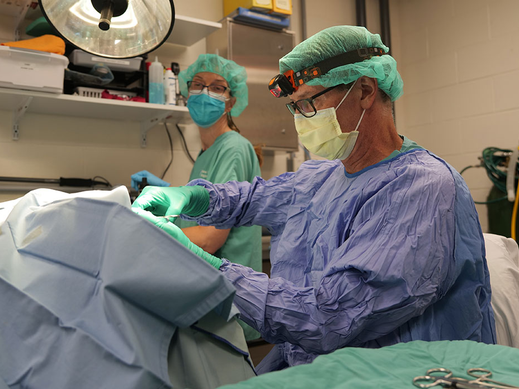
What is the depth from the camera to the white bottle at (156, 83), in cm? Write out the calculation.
Edge pixels: (156, 56), (156, 103)
Real size across the view ≈ 23.4 cm
Apparent size = 103 − 56 = 47 px
Focal length ≈ 490 px
Distance = focal length × real size ÷ apparent size = 490 × 23.4 ÷ 47 = 244.0 cm
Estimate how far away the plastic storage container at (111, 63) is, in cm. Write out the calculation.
Edge pixels: (69, 56), (141, 65)
Real size across the view ≈ 34.1 cm
Apparent size = √((141 − 69)² + (65 − 56)²) = 73 px
Distance = focal length × real size ÷ apparent size = 490 × 34.1 ÷ 73 = 228.9 cm
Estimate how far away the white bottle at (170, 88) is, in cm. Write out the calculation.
Edge pixels: (169, 68), (171, 104)
Real size across the view ≈ 18.8 cm
Apparent size = √((171 − 169)² + (104 − 68)²) = 36 px
Distance = focal length × real size ÷ apparent size = 490 × 18.8 ÷ 36 = 255.9 cm
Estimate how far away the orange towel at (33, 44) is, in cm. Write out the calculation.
Edge pixels: (1, 43), (64, 53)
Real size across the view ≈ 27.4 cm
Apparent size = √((64 − 1)² + (53 − 43)²) = 64 px
Distance = focal length × real size ÷ apparent size = 490 × 27.4 ÷ 64 = 209.8 cm
